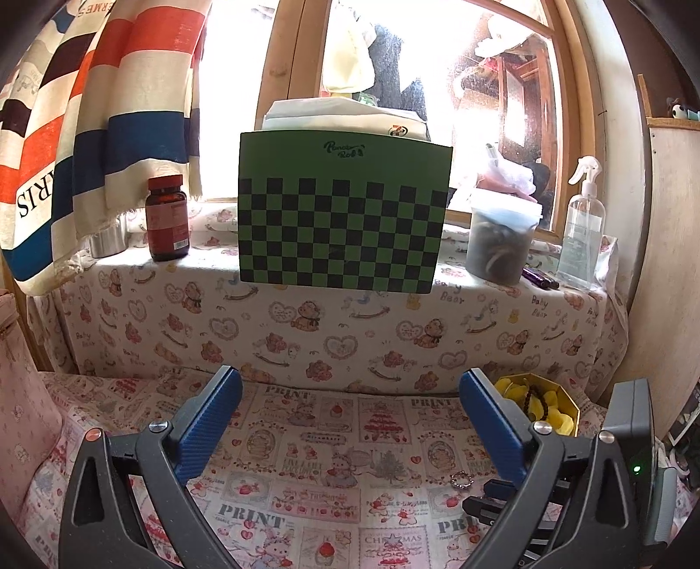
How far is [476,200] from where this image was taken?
28.0 cm

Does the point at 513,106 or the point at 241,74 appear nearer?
the point at 241,74

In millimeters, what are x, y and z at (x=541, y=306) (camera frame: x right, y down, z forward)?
(239, 17, 269)

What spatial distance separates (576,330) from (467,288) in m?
0.22

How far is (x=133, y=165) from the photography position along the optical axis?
0.649 feet

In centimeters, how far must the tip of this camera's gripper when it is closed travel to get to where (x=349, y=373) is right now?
18.0

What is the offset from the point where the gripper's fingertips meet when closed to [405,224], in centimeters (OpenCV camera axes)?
(4.7, -9.0, 7.9)

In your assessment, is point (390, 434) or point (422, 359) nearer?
point (390, 434)

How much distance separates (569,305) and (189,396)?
49.4 centimetres

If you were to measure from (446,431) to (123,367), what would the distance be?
0.46 meters

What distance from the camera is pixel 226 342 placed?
28.3 cm

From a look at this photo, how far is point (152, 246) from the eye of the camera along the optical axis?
257 mm

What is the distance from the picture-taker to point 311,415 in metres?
0.27

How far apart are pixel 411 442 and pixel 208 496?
0.20 meters

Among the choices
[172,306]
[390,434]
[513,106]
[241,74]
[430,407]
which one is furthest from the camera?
[513,106]

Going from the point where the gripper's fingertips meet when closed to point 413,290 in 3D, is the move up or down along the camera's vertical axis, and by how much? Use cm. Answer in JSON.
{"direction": "up", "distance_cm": 3.7}

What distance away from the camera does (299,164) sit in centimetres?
18.8

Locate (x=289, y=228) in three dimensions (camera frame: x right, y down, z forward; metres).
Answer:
(-0.047, -0.052, 0.210)

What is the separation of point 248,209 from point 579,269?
0.45 m

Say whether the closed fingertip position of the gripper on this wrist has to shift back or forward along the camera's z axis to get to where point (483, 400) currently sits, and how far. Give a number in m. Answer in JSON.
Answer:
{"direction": "back", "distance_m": 0.048}

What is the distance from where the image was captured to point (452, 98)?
0.60 metres

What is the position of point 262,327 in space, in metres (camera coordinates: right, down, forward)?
(-0.092, 0.037, 0.275)

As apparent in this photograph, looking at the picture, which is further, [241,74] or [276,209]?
[241,74]

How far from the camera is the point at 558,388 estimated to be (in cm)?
24.4

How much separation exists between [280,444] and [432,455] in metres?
0.15

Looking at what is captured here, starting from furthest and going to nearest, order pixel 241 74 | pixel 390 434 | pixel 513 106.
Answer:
pixel 513 106
pixel 241 74
pixel 390 434

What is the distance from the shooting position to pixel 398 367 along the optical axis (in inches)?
11.74
